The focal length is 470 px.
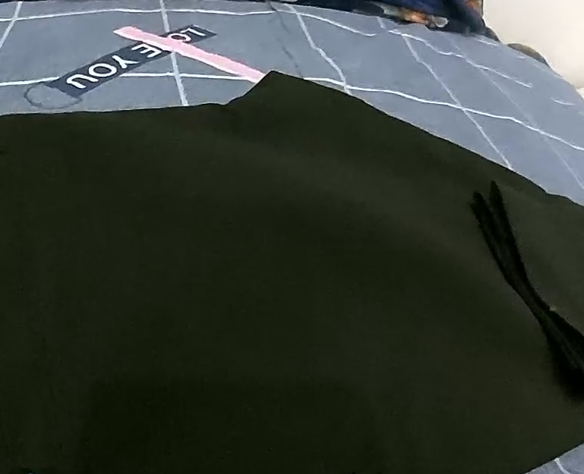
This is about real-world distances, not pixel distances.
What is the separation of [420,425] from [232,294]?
8.2 cm

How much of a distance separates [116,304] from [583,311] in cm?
25.4

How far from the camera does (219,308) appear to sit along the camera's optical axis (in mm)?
153

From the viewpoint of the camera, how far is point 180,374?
5.27 inches

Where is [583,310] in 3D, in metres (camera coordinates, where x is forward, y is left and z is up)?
(0.240, -0.178, -0.031)

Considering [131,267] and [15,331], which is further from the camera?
[131,267]

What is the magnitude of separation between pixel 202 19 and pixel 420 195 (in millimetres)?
247

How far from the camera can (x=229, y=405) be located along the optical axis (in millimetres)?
133

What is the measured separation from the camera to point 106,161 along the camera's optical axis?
0.171 m

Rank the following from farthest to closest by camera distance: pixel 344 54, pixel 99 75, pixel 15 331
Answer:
pixel 344 54 → pixel 99 75 → pixel 15 331

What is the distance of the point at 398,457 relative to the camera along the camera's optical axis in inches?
5.61

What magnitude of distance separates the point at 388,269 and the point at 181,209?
8.7 centimetres

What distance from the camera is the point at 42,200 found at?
0.151 metres

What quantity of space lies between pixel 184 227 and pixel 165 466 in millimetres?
85

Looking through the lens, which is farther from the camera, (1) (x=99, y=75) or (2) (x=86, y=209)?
(1) (x=99, y=75)

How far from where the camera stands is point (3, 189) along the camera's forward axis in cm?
14.7

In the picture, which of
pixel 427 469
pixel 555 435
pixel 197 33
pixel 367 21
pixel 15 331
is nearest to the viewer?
pixel 15 331

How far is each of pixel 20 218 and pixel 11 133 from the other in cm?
4.4

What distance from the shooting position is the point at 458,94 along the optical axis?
1.379ft

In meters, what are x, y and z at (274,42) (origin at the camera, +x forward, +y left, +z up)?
(0.366, 0.007, 0.163)

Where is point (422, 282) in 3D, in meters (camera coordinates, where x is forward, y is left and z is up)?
(0.196, -0.057, -0.017)

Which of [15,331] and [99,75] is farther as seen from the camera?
[99,75]

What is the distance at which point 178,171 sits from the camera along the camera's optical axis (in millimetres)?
181
